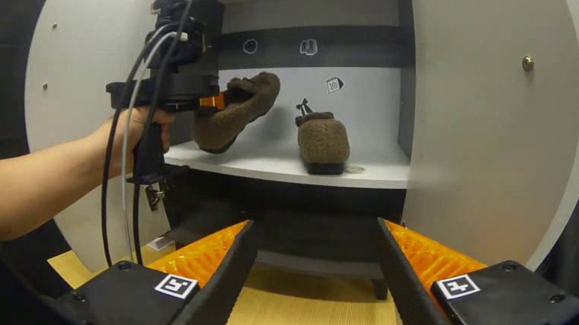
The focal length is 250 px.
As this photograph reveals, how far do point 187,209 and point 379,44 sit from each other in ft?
2.271

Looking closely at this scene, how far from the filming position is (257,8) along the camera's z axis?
580 millimetres

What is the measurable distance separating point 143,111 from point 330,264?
1.340 ft

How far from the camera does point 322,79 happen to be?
2.003 feet

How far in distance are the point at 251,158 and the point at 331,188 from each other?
10.93 inches

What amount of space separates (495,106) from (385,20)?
56.0 cm

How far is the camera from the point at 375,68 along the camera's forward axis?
0.561 m

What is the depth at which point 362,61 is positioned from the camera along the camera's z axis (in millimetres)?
565

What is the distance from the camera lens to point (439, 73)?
0.204m

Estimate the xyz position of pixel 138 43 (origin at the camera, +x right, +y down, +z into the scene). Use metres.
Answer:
(-0.303, -0.238, 0.346)

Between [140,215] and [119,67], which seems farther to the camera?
[140,215]

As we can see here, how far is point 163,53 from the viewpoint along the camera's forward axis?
0.856 feet

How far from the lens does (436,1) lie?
6.61 inches

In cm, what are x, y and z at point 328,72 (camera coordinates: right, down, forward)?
(10.2, -27.0, 60.0)

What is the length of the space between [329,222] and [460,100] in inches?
18.09

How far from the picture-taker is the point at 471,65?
0.137m

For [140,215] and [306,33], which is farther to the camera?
[306,33]

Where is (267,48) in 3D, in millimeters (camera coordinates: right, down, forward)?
(-69, -362, 617)

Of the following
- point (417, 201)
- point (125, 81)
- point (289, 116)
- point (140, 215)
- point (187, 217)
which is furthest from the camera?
point (289, 116)

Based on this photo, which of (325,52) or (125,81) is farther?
(325,52)

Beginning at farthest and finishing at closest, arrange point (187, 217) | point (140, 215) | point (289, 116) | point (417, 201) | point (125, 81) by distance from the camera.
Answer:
point (289, 116) → point (187, 217) → point (140, 215) → point (125, 81) → point (417, 201)

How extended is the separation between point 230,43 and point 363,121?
47.4cm

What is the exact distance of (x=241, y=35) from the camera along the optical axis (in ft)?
2.039
